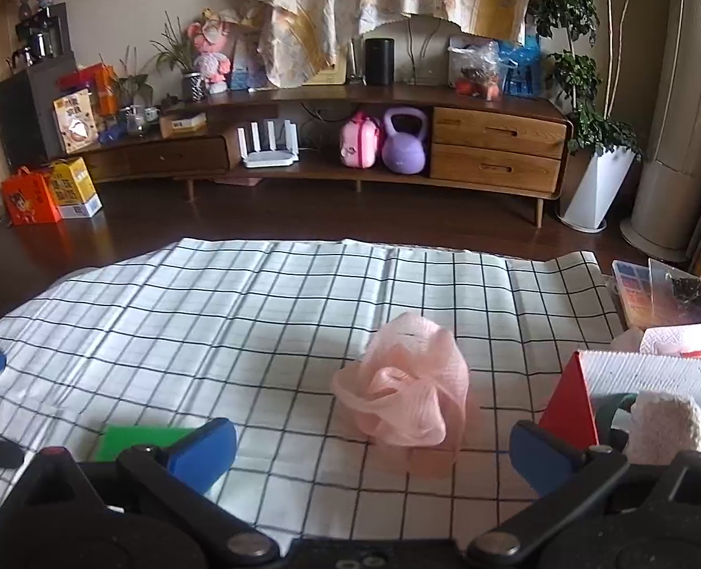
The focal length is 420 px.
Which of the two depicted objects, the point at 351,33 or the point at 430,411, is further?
the point at 351,33

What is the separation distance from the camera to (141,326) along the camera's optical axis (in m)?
0.468

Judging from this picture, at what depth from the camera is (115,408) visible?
369 mm

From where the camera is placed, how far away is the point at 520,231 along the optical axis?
5.010 ft

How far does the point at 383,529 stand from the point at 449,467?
0.250ft

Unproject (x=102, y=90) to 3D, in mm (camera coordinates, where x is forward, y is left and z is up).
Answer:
(1776, 1316, 1050)

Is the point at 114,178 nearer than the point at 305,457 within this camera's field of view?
No

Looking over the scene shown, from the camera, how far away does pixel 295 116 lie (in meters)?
1.738

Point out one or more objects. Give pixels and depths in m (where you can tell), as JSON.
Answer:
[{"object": "pale fluffy cloth", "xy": [667, 425], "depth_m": 0.208}, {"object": "red box", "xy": [567, 406], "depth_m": 0.264}, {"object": "plastic case", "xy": [650, 294], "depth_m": 0.410}, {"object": "sponge", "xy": [140, 438]}, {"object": "pink mesh bath puff", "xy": [407, 397]}]

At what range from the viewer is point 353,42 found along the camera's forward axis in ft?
5.004

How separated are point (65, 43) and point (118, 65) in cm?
43.2

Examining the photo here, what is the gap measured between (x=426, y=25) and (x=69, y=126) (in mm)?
1759

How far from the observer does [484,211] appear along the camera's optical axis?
1.641 m

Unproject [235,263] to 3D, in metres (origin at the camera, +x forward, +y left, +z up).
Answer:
(0.563, 0.158, 0.031)

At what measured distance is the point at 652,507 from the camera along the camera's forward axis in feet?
0.180

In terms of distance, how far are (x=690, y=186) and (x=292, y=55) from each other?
164.0cm

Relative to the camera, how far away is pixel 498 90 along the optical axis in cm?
141.2

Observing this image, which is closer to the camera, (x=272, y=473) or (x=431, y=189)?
(x=272, y=473)
